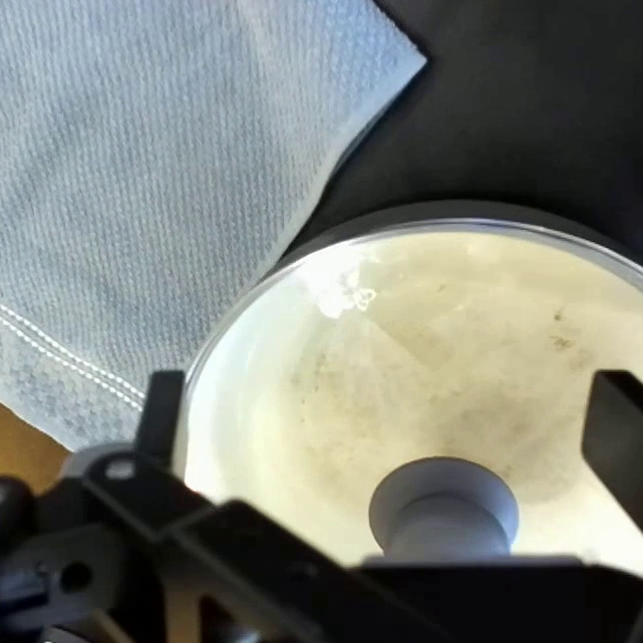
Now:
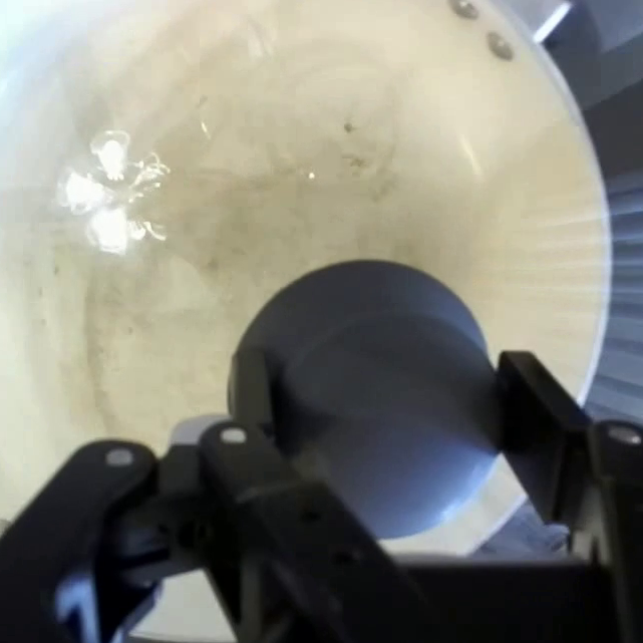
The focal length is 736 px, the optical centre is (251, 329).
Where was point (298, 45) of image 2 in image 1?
[528, 257]
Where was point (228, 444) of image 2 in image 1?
on the gripper
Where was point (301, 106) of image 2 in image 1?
[523, 298]
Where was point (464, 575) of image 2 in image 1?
on the gripper
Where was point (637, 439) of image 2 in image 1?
on the gripper
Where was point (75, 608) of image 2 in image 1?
on the gripper
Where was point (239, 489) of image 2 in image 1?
on the gripper
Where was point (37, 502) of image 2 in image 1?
on the gripper
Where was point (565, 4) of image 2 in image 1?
out of view
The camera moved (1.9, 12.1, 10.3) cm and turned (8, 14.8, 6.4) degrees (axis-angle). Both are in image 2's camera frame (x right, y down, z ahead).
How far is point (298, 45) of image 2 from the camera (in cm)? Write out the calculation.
Same point in image 1: (528, 257)
Lens distortion: small
With the camera's turn undone = (528, 257) rotated by (-8, -14.8, -6.4) degrees = (322, 343)
Parallax in y = 343 - 45 = 298 px
Pixels from centre = 343 - 329 = 14 px
Depth = (focal length × move down - pixels from centre × move ahead) / parallax = (736 × 12.1 - 14 × 10.3) / 298 = (8905.6 - 144.2) / 298 = 8761.4 / 298 = 29.4 cm
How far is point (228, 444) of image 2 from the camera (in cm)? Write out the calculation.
Same point in image 1: it moves with the camera, so can't triangulate
Depth ≈ 12.2 cm
